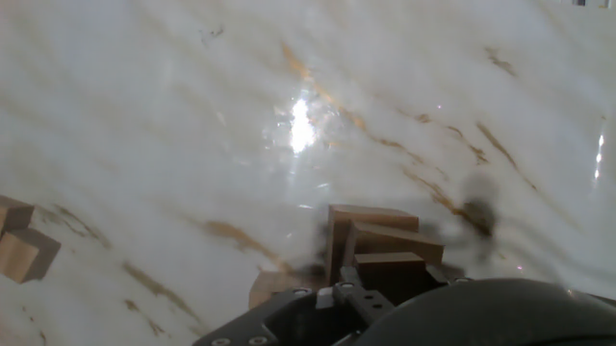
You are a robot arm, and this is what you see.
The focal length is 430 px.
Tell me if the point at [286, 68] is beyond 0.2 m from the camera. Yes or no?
yes
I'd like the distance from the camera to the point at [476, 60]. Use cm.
35.8 cm
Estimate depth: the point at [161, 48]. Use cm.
35.6 cm
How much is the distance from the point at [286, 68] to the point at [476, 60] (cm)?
15.6 cm
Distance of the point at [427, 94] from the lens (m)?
0.357 m
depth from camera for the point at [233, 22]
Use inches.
14.0 in
